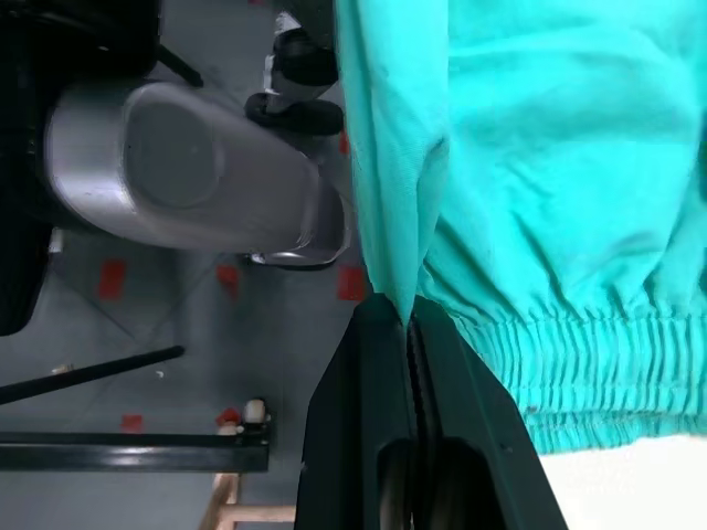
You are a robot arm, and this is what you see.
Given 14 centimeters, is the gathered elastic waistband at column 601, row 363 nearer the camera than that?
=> yes
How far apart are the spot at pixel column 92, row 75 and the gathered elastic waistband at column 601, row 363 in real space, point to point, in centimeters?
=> Measured point to point, the spot at pixel column 92, row 75 and the gathered elastic waistband at column 601, row 363 are 26.2 centimeters apart.
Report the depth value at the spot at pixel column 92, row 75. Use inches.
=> Looking through the camera, the spot at pixel column 92, row 75 is about 9.0 inches away.
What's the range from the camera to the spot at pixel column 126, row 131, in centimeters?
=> From where the picture was taken, the spot at pixel column 126, row 131 is about 21.2 centimeters away.
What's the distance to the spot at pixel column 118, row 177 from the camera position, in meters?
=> In camera coordinates, the spot at pixel column 118, row 177 has a depth of 0.212 meters.
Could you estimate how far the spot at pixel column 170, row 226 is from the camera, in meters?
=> The spot at pixel column 170, row 226 sits 0.248 meters from the camera.
